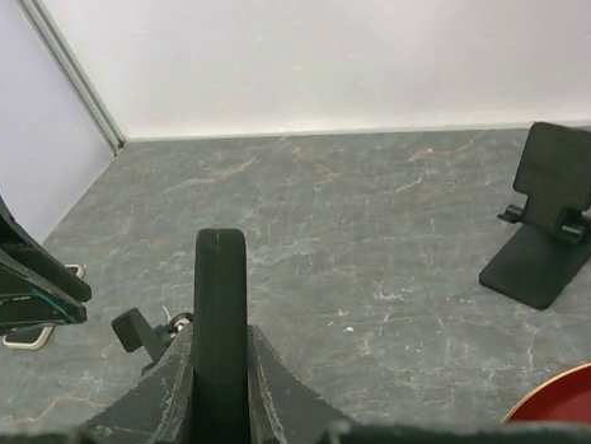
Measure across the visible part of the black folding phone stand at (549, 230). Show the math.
True size ≈ 16.3 cm
Endpoints: (523, 302), (586, 130)
Apparent size = √((586 - 523)² + (302 - 130)²) = 183 px
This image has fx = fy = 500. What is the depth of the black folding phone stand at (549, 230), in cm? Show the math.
Distance = focal length × true size / apparent size = 500 × 16.3 / 183 = 44.5 cm
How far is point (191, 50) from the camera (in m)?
0.835
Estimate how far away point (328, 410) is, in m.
0.084
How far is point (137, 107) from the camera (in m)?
1.000
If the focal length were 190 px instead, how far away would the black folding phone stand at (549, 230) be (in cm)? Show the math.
Distance = focal length × true size / apparent size = 190 × 16.3 / 183 = 16.9 cm
